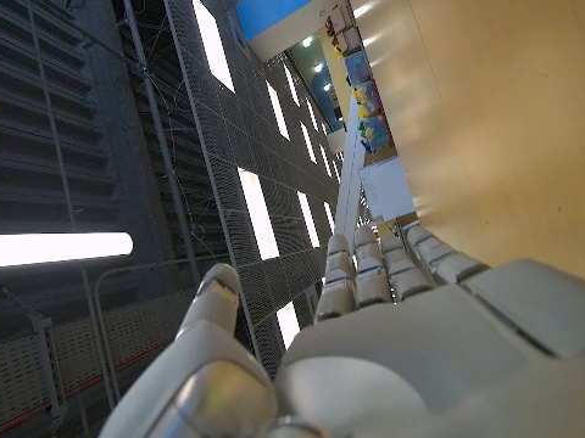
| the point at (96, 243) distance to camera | 1611 millimetres. |
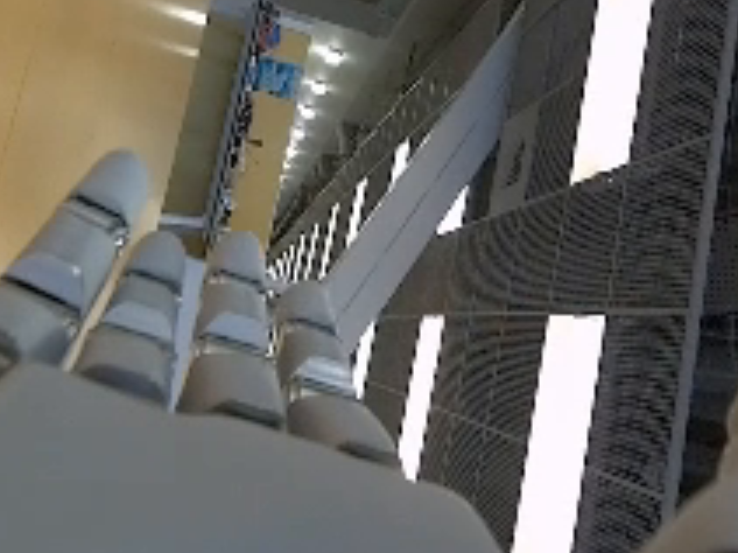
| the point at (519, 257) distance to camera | 4210 millimetres. |
